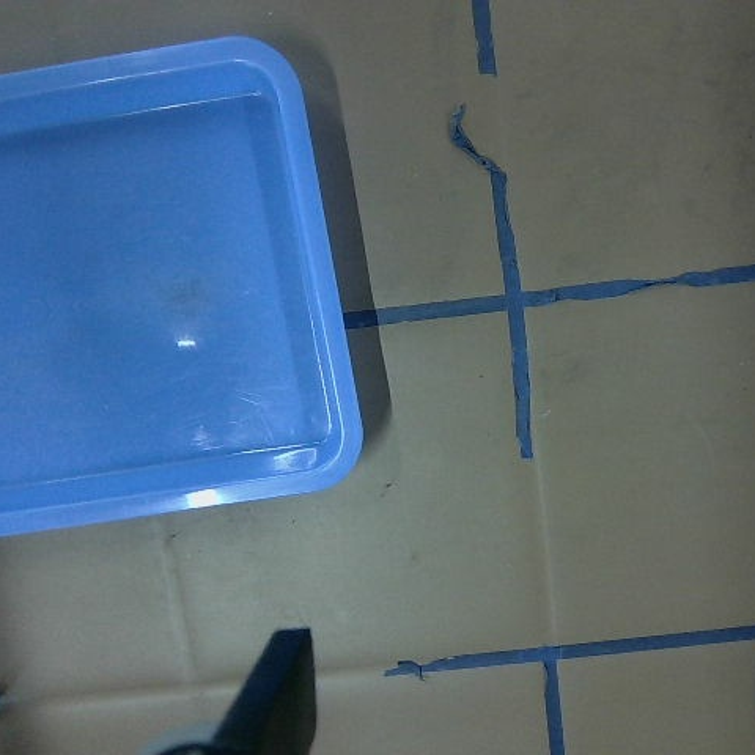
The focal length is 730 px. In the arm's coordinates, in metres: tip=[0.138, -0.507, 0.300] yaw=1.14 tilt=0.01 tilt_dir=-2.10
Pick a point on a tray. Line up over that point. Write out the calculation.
Tray: at (131, 283)
Where the gripper would land: (504, 415)
Error right in the image ≈ -0.230 m
Error up in the image ≈ 0.087 m
Image right, in the arm's axes = (cos(yaw), sin(yaw)) = (cos(1.14), sin(1.14)) = (0.418, 0.909)
Image up, in the arm's axes = (-sin(yaw), cos(yaw)) = (-0.909, 0.418)
Move = error right × image right + error up × image up = -0.230 × (0.418, 0.909) + 0.087 × (-0.909, 0.418) = (-0.175, -0.173) m
Goal = tip + move = (0.138, -0.507) + (-0.175, -0.173) = (-0.037, -0.680) m
Length of the move = √((-0.175)² + (-0.173)²) = 0.246 m
Already lined up (within 0.02 m)? 0.246 ≥ 0.02, so no
